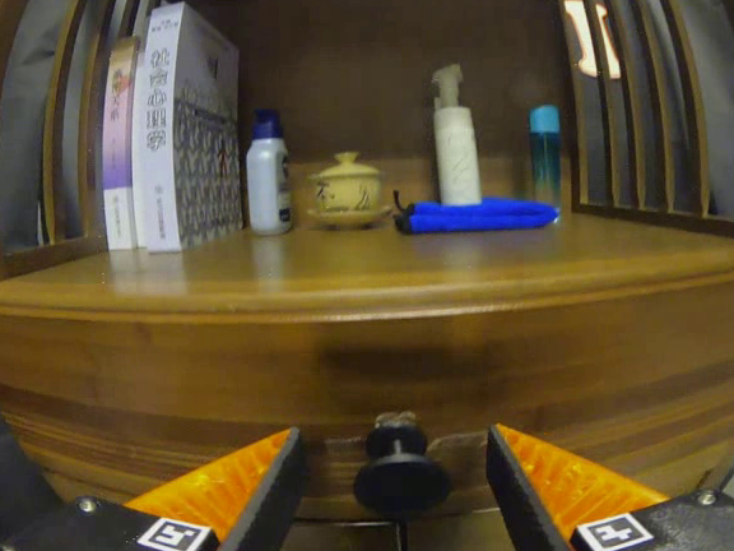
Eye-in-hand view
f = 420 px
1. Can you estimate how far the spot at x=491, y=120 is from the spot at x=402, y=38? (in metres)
roughly 0.171 m
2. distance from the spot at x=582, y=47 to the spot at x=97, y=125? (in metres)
roughly 0.566 m
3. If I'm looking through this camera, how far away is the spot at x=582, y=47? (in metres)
roughly 0.404 m
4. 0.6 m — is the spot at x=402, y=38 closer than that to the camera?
yes
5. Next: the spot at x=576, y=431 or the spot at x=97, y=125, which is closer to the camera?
the spot at x=576, y=431
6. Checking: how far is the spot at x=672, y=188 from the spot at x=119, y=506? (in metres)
roughly 0.436 m
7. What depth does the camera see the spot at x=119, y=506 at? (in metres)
roughly 0.074 m
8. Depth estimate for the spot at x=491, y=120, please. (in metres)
roughly 0.483 m
